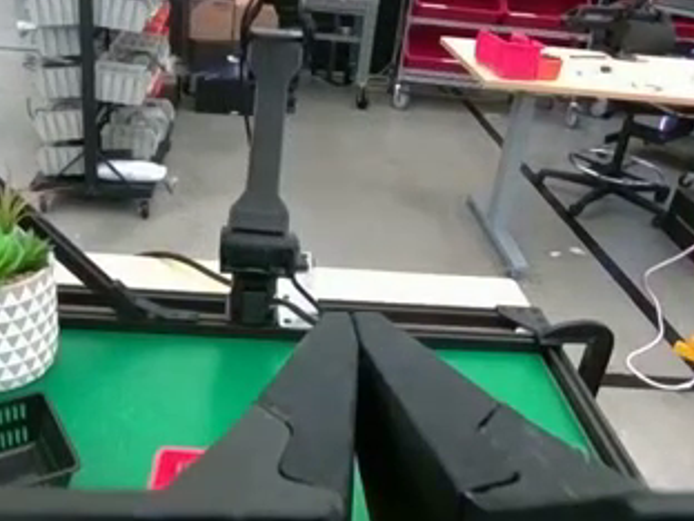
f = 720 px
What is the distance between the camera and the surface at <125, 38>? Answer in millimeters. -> About 2643 mm.
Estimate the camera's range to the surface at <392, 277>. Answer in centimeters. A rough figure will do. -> 101 cm.
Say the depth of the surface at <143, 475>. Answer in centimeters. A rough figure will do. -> Estimated at 65 cm.
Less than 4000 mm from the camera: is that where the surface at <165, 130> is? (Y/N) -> Y.
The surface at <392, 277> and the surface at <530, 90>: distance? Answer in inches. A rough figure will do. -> Somewhere around 63 in.
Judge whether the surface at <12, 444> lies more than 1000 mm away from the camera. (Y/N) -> N.
